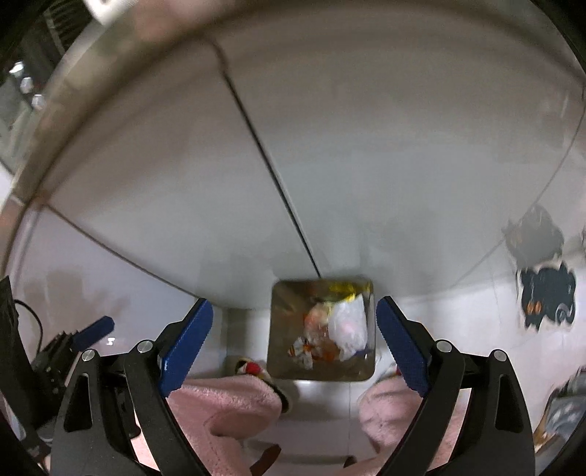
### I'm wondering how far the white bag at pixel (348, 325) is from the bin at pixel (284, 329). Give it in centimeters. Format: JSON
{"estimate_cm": 13.1}

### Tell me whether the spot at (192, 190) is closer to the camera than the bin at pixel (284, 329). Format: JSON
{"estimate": true}

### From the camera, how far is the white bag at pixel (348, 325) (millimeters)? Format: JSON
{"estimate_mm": 425}

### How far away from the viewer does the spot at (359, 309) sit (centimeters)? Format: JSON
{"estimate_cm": 43.0}

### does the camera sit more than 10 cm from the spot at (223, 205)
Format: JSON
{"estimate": true}

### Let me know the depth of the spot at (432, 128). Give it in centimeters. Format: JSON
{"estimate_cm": 13.0}

